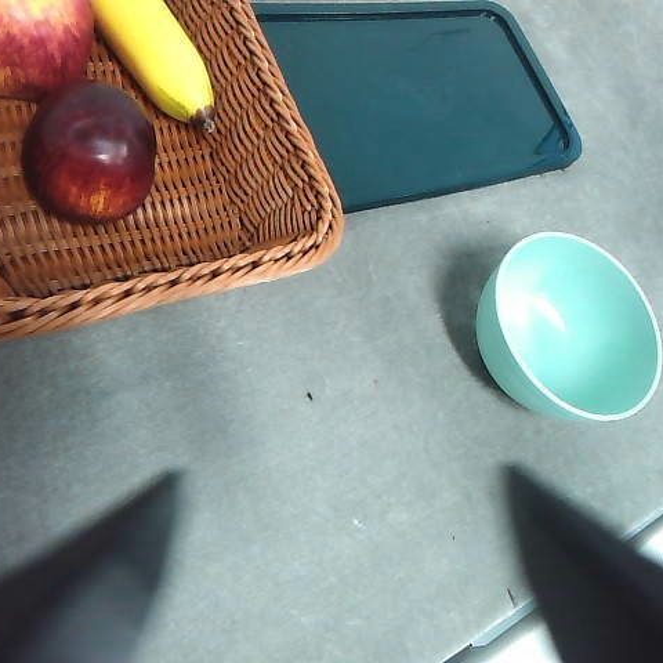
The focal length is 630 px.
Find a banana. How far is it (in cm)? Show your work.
Location: (158, 58)
Edge pixels: (134, 78), (190, 37)
Size in the image = √((190 - 134)² + (78 - 37)²) = 69 px
Actual size ≈ 3.8 cm
Depth = focal length × actual size / size in the image = 630 × 3.8 / 69 = 34.7 cm
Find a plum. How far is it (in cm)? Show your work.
Location: (90, 154)
Edge pixels: (83, 224), (94, 81)
Size in the image = √((94 - 83)² + (224 - 81)²) = 143 px
Actual size ≈ 6.6 cm
Depth = focal length × actual size / size in the image = 630 × 6.6 / 143 = 29.1 cm
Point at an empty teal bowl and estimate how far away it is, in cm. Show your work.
Location: (569, 325)
Edge pixels: (476, 309), (662, 344)
Size in the image = √((662 - 476)² + (344 - 309)²) = 189 px
Actual size ≈ 12.0 cm
Depth = focal length × actual size / size in the image = 630 × 12.0 / 189 = 40.0 cm
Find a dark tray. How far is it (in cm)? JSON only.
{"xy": [417, 112], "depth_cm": 46.4}
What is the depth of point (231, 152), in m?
0.362
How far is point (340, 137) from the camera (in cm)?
42.7
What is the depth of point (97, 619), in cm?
8.5
